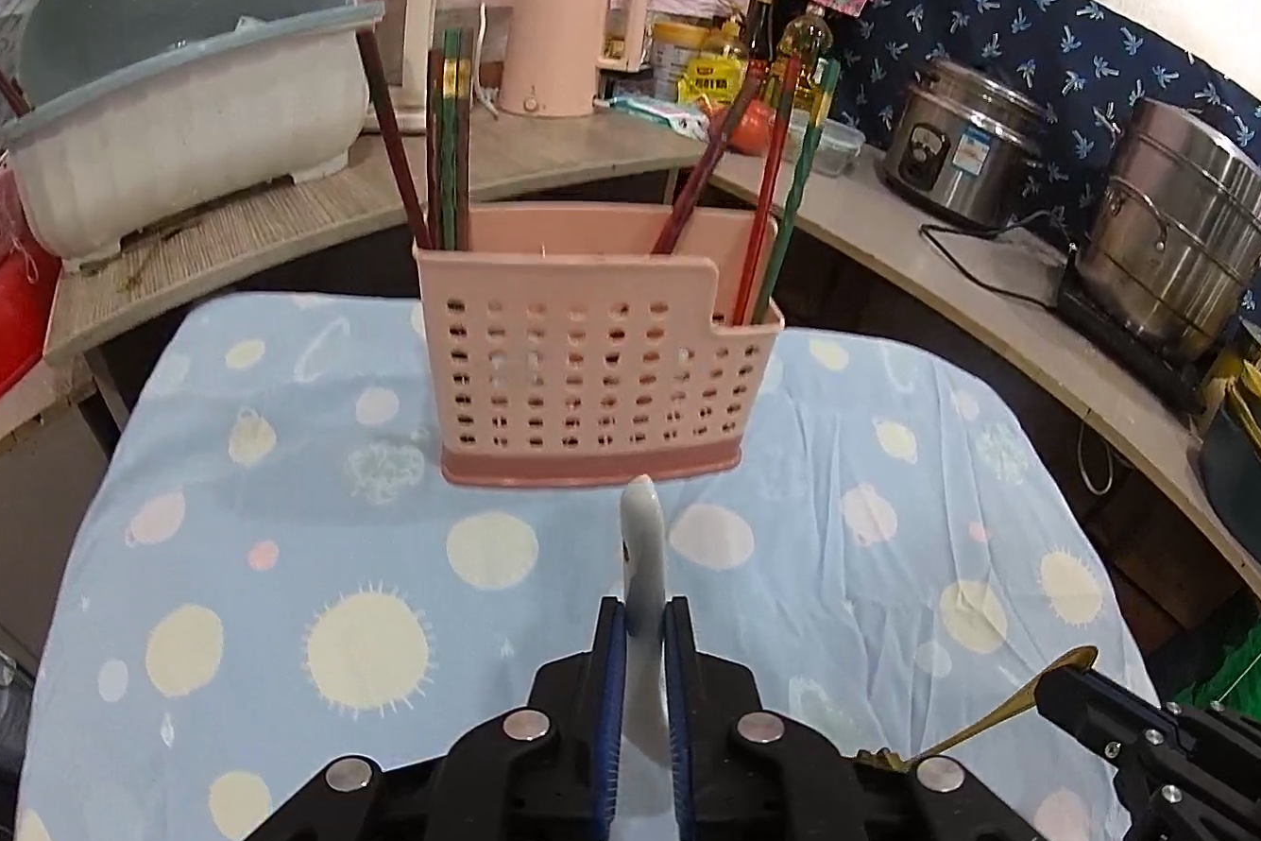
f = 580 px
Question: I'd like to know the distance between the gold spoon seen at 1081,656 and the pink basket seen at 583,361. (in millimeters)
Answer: about 248 mm

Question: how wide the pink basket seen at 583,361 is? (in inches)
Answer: about 7.1 in

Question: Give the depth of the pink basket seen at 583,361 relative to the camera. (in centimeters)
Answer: about 28.0 cm

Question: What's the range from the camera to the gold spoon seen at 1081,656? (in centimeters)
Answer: about 14.6 cm

